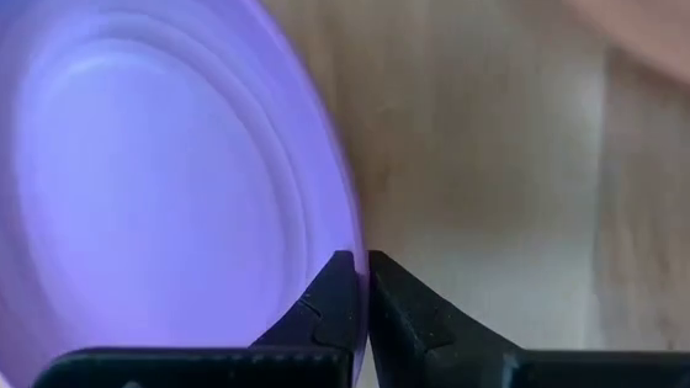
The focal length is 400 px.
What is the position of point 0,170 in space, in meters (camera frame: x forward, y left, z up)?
(0.160, 0.145, 0.010)

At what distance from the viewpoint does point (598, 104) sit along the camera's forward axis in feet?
0.356

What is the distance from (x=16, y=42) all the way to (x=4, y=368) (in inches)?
5.24

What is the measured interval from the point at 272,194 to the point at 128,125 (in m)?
0.061

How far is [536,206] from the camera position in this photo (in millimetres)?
119

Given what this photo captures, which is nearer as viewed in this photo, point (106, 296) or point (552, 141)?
point (552, 141)

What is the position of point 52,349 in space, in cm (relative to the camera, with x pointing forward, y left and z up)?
(16.5, 12.7, -6.7)

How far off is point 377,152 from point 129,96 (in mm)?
88

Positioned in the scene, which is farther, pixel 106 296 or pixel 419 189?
pixel 106 296

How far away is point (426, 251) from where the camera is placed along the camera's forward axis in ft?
0.430

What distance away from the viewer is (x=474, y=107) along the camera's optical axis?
11.8 cm

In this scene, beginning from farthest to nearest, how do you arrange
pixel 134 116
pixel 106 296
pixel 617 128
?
pixel 106 296 → pixel 134 116 → pixel 617 128

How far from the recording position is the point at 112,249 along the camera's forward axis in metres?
0.156

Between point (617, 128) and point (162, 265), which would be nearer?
point (617, 128)

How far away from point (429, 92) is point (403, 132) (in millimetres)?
14

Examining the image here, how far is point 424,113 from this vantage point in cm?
12.2

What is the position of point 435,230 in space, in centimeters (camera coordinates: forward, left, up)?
(12.9, -2.9, -1.2)

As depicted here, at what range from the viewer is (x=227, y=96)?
0.125 metres

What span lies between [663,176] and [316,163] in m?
0.093

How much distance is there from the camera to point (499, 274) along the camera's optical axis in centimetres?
12.6

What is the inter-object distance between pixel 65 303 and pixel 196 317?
0.223 feet

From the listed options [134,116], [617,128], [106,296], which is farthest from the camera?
[106,296]

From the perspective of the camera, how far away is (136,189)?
0.146 metres
